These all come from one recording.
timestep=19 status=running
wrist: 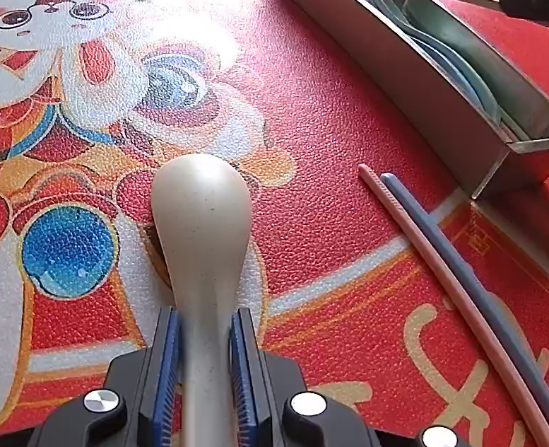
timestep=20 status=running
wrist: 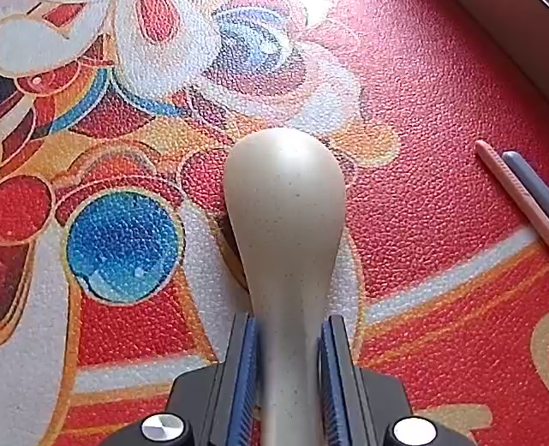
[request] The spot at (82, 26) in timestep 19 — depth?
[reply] approximately 230 millimeters
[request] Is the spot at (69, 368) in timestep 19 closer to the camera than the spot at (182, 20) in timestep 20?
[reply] yep
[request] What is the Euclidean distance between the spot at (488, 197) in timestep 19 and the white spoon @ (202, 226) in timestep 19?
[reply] approximately 157 millimeters
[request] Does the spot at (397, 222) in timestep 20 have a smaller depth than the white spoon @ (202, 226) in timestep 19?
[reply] nope
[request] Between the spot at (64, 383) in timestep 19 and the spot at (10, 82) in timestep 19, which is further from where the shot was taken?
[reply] the spot at (10, 82) in timestep 19
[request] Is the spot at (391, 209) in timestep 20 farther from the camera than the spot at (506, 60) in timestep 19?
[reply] nope
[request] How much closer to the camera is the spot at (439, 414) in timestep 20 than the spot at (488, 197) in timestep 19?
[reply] 86 millimeters
